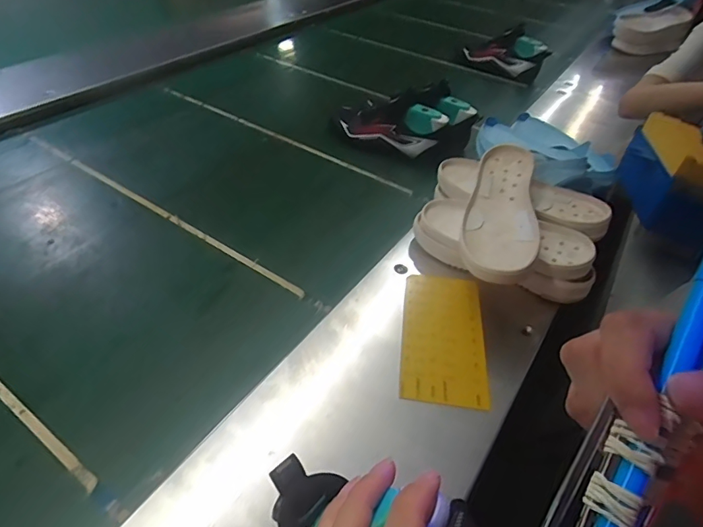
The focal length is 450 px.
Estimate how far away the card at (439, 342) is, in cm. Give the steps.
Endpoints: (446, 277), (446, 405)
Physical span ≈ 15.7 cm
Span in pixels = 405 − 277 = 128 px
Distance from the camera = focal length × physical span ÷ span in pixels = 450 × 15.7 ÷ 128 = 55.2 cm
